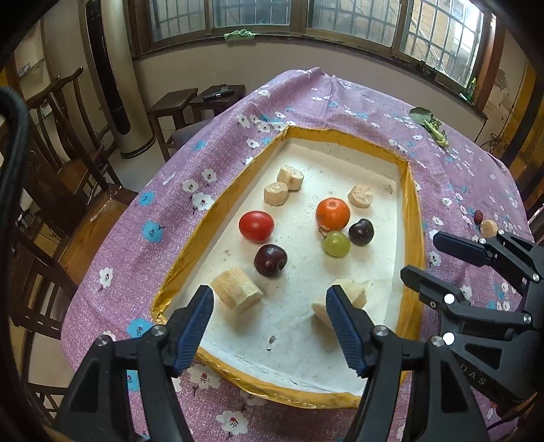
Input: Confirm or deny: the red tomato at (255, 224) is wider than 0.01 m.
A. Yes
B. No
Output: A
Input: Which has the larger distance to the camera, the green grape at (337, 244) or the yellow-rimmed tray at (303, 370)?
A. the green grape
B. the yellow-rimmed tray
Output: A
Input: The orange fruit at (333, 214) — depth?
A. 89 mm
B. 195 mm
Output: B
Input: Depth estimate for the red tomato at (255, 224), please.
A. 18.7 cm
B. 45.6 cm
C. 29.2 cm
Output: A
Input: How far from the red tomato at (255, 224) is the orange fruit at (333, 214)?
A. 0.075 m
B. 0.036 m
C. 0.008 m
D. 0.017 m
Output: A
